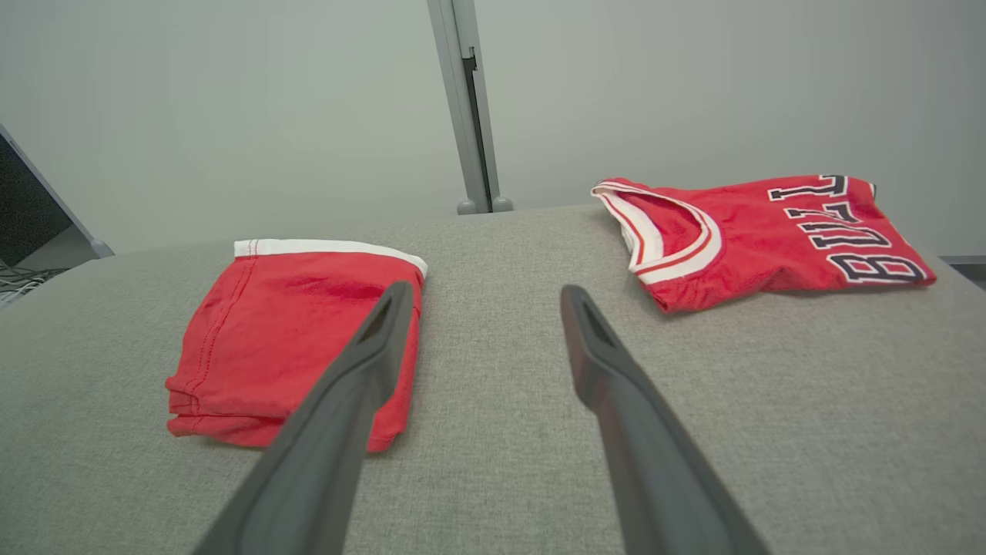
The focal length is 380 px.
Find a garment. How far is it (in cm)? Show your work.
Location: (779, 233)
Edge pixels: (627, 246), (904, 240)
Apparent size = √((904 - 627)² + (246 - 240)²) = 277 px
Real size ≈ 20.8 cm
Depth = focal length · real size / apparent size = 380 · 20.8 / 277 = 28.5 cm
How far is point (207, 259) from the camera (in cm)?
45.7
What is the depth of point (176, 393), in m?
0.217
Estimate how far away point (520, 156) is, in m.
0.676
